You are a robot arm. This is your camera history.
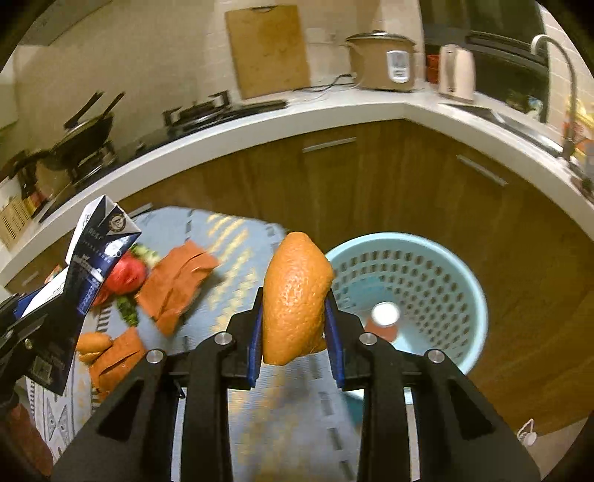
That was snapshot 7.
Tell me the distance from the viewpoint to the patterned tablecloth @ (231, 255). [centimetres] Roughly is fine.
29 centimeters

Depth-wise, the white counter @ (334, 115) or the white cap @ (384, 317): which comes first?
The white cap

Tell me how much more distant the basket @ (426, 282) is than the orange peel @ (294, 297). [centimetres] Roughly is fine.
27 centimeters

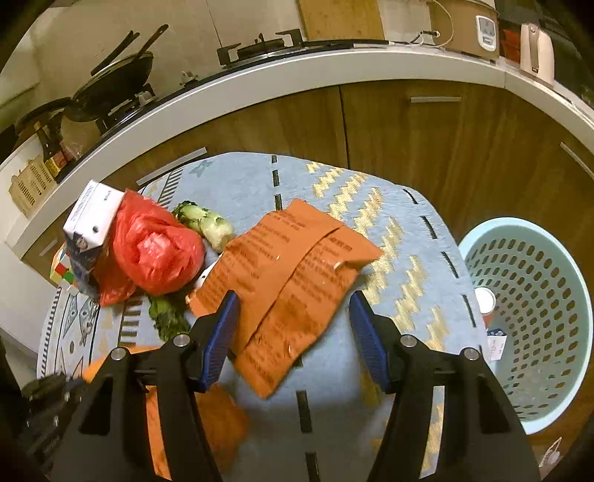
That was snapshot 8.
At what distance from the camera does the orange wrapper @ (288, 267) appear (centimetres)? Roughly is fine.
12 centimeters

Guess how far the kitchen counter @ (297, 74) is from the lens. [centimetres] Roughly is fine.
26 centimeters

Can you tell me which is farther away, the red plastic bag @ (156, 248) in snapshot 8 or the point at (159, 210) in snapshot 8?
The point at (159, 210) in snapshot 8

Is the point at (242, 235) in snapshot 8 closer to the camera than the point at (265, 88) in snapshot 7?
Yes

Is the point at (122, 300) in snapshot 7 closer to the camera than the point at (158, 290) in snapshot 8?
No

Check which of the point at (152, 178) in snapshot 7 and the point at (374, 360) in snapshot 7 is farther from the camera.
The point at (152, 178) in snapshot 7

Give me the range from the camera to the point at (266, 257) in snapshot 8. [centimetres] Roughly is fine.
12 centimeters

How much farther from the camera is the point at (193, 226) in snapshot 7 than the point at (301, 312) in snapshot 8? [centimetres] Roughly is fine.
23 centimeters

